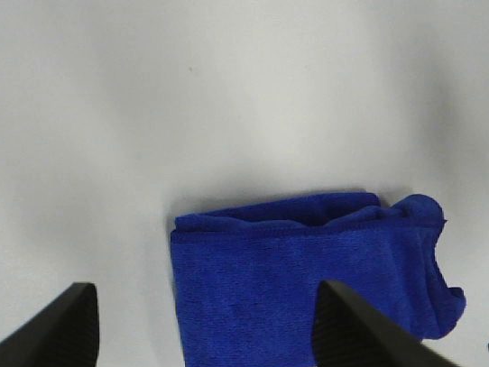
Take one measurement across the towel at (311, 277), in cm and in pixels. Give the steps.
Real span ~ 17.9 cm
Endpoints: (176, 312), (436, 245)
Span in pixels = sqrt((436 - 176)**2 + (312 - 245)**2) = 268 px
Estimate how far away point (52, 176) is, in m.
0.276
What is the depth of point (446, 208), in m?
0.344
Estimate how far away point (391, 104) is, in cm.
33.1
